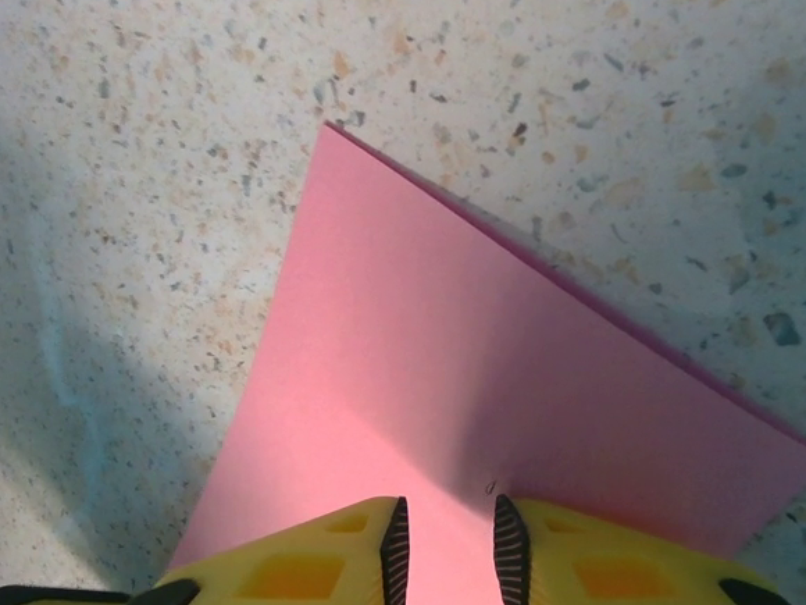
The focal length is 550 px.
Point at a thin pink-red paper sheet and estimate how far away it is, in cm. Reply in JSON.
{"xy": [427, 372], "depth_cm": 10.1}
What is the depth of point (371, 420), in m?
0.111
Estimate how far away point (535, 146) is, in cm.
8.0
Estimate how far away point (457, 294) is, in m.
0.093
